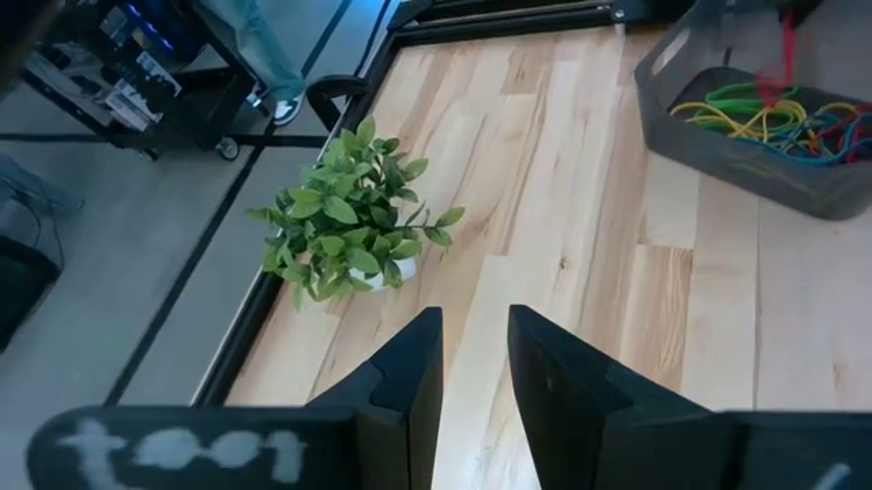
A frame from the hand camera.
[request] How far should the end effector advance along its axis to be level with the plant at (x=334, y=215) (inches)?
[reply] 8.1
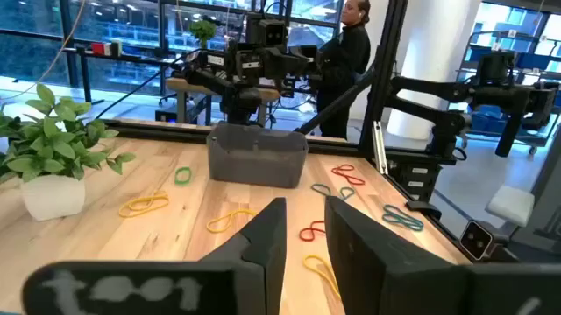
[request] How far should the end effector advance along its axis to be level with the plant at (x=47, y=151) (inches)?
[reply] 8.2
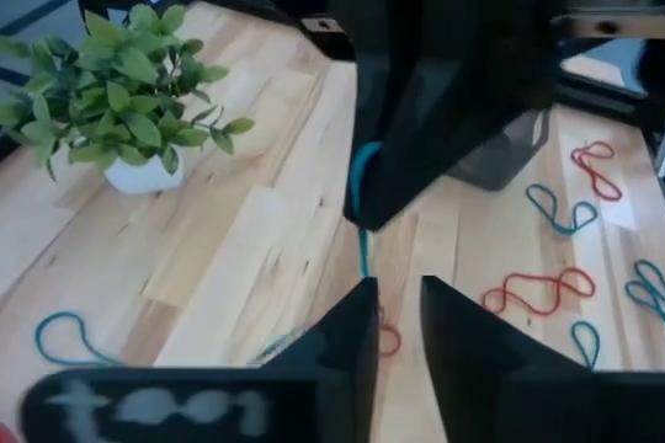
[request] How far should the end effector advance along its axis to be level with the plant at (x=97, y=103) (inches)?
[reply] 7.6
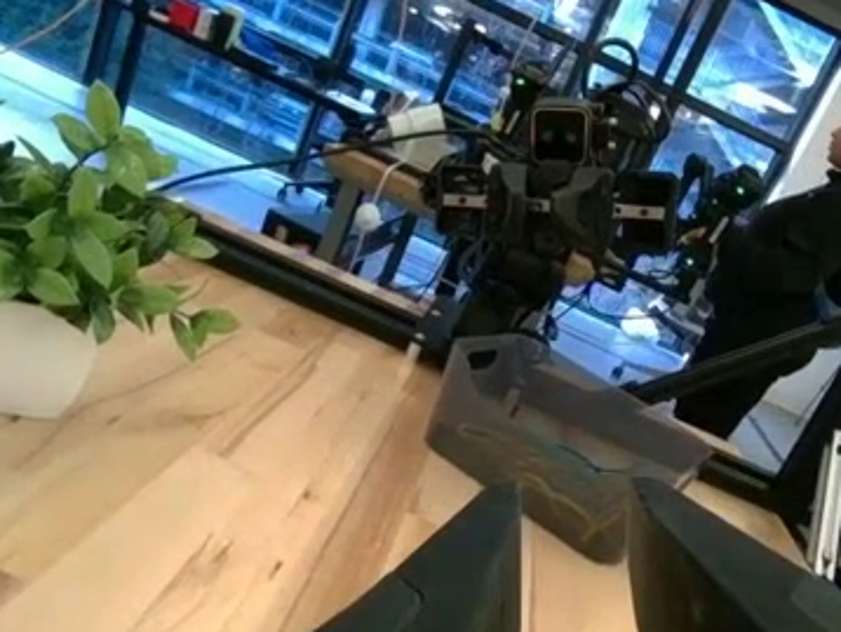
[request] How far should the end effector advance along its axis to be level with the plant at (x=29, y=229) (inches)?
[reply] 9.1
